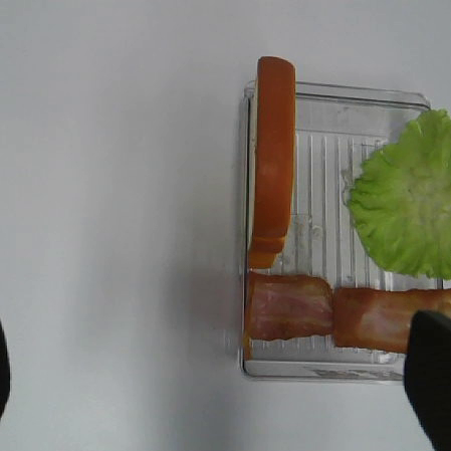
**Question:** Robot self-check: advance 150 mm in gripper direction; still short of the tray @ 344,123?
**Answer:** Yes.

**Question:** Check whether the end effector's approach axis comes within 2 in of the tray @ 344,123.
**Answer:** No.

